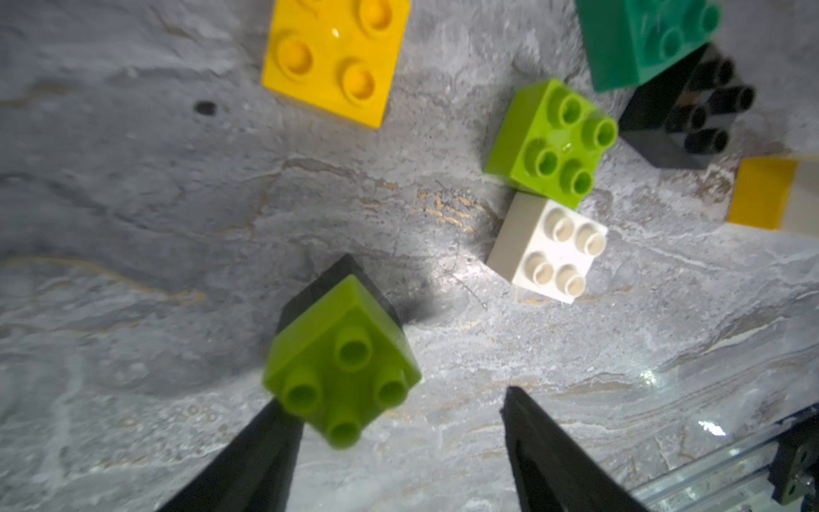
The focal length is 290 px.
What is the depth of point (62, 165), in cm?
8.2
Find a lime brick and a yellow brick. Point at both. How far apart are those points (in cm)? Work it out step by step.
Lime brick: at (556, 135), depth ≈ 9.6 cm
Yellow brick: at (334, 45), depth ≈ 7.3 cm
Gap in the image plane ≈ 7.0 cm
Depth gap = 9.6 - 7.3 = 2.3 cm
Total distance = sqrt(gap in the image plane^2 + depth gap^2) = sqrt(7.0^2 + 2.3^2) = 7.4 cm
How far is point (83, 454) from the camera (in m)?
0.104
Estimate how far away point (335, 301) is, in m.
0.080
